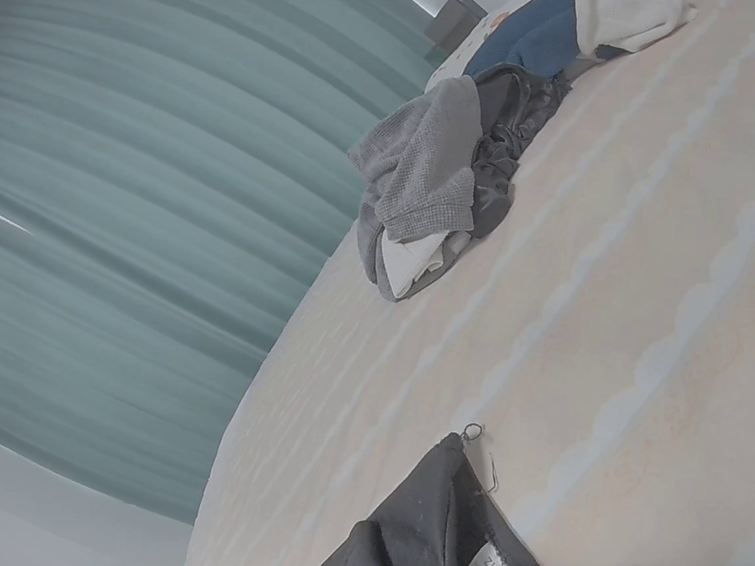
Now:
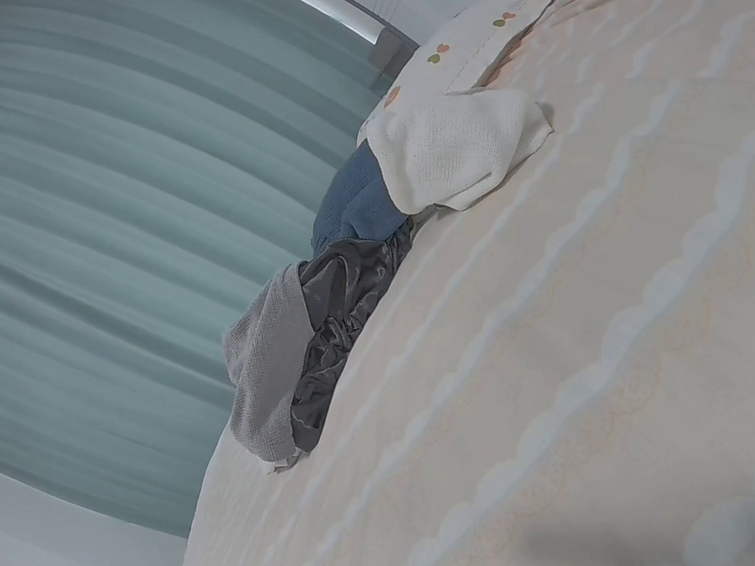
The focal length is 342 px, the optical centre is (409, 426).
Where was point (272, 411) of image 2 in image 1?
[453, 173]
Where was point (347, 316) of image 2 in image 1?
[516, 127]
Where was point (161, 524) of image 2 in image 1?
[165, 507]
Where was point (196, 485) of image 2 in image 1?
[206, 464]
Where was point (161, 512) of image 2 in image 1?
[165, 494]
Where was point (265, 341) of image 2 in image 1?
[444, 113]
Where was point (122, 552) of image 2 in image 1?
[120, 534]
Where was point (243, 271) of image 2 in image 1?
[285, 225]
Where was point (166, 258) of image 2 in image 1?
[205, 206]
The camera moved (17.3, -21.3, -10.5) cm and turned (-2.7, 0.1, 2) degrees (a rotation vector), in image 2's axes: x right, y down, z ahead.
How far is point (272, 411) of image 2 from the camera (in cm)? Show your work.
In image 1: (453, 173)
Lens distortion: too large to triangulate
Estimated depth ≈ 35.1 cm
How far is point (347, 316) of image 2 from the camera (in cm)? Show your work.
In image 1: (516, 127)
Lens distortion: too large to triangulate
Estimated depth ≈ 37.3 cm
